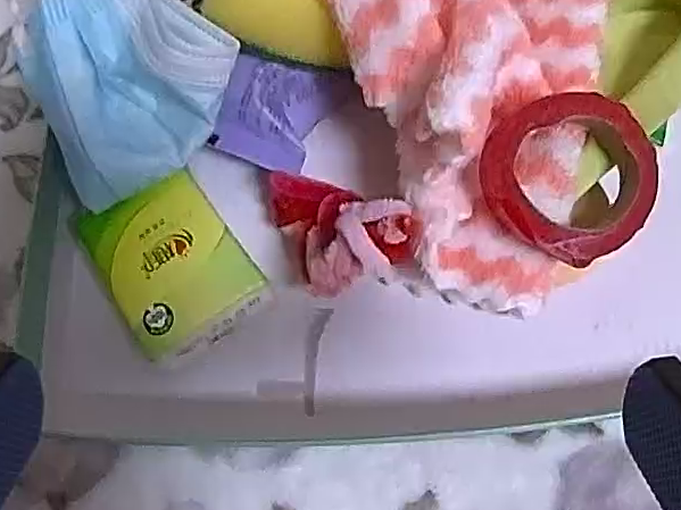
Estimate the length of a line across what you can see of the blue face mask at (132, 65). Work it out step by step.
Real size ≈ 6.7 cm
Edges: (44, 112), (211, 24)
Apparent size = √((211 − 44)² + (112 − 24)²) = 189 px
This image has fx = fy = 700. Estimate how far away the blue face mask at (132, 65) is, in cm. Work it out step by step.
Distance = focal length × real size / apparent size = 700 × 6.7 / 189 = 24.8 cm
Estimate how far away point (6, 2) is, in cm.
34.3
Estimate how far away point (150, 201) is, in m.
0.241
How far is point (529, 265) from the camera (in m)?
0.214
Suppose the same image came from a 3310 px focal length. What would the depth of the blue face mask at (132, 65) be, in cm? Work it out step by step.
Distance = focal length × real size / apparent size = 3310 × 6.7 / 189 = 117.3 cm
